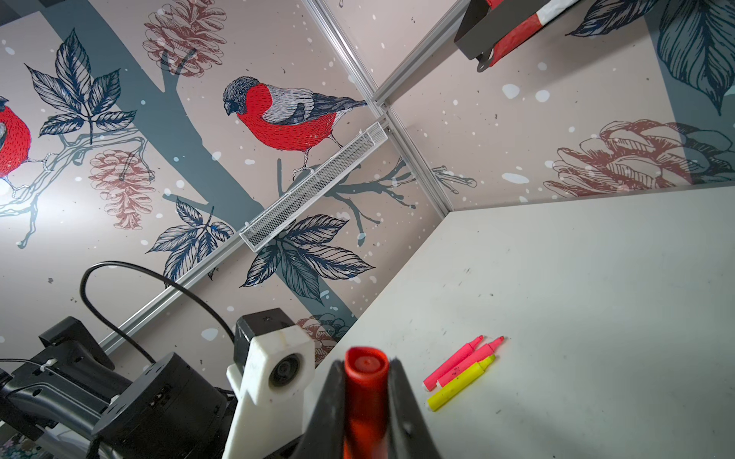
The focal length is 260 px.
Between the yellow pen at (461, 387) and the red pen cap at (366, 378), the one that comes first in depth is the red pen cap.
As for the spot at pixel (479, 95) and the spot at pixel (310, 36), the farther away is the spot at pixel (310, 36).
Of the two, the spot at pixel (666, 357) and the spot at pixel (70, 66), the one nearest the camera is the spot at pixel (666, 357).
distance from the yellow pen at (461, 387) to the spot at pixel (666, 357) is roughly 0.22 m
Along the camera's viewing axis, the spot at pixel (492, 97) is 0.57 m out.
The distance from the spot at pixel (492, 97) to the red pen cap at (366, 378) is 0.64 m.
